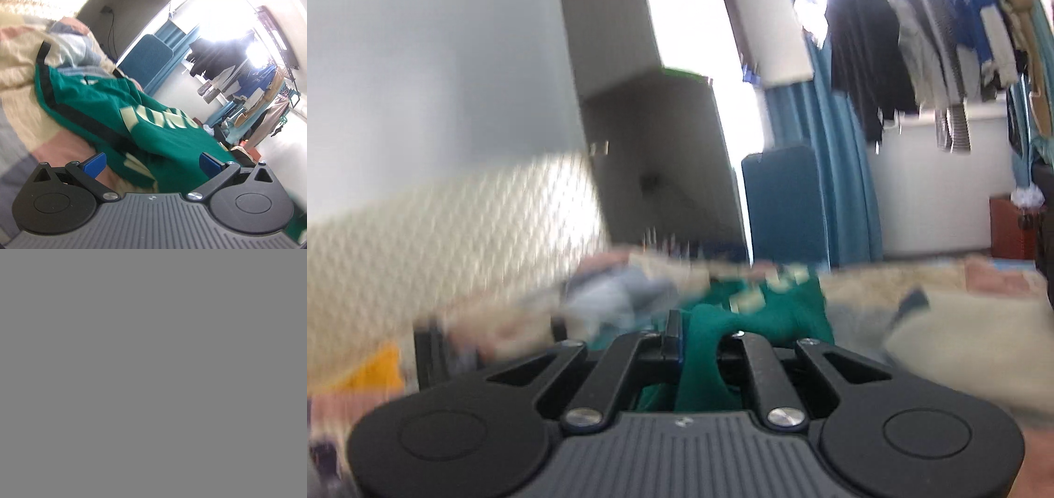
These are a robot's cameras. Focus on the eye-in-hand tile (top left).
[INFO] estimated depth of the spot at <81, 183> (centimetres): 6.8
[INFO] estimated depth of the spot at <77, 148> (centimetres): 31.2
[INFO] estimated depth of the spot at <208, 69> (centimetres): 135.8
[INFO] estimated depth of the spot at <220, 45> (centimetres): 123.1
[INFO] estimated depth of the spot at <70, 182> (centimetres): 8.3
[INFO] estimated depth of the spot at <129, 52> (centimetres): 134.5
